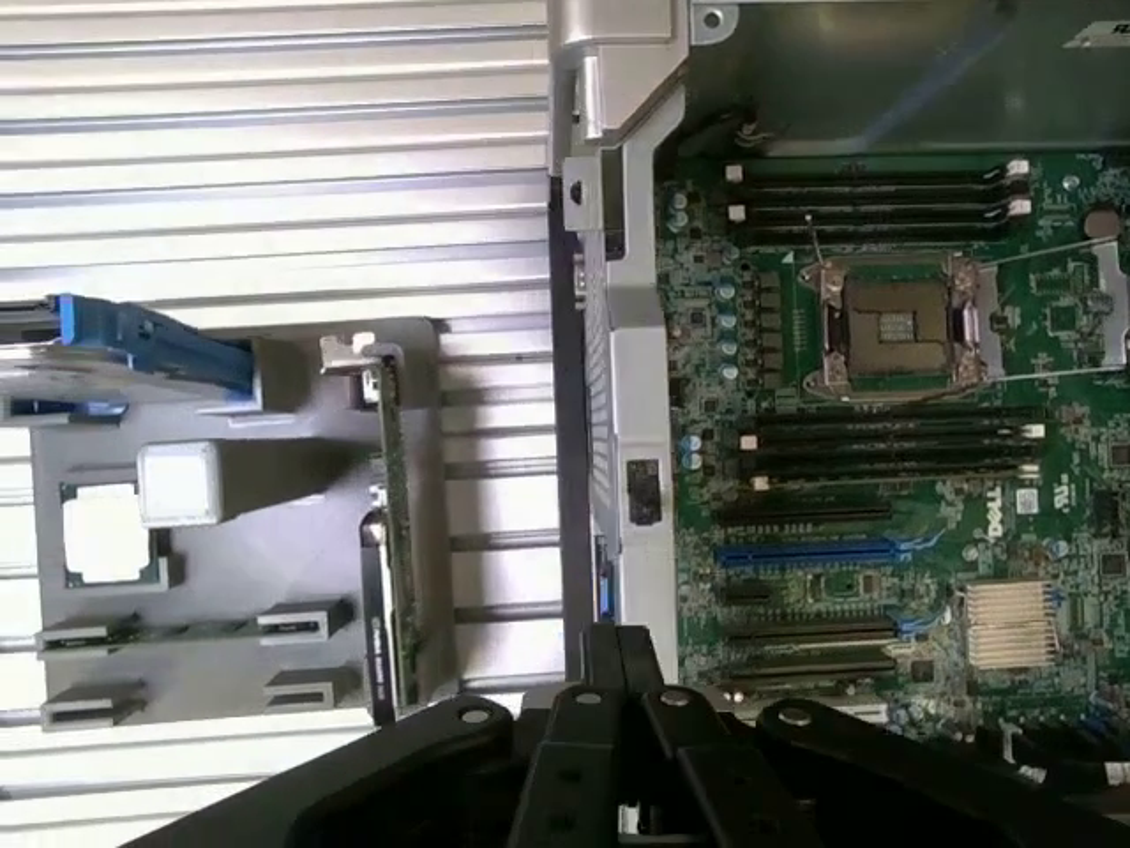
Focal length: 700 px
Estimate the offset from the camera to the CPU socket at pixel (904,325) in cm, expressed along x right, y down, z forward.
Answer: (17.8, -5.5, 36.1)
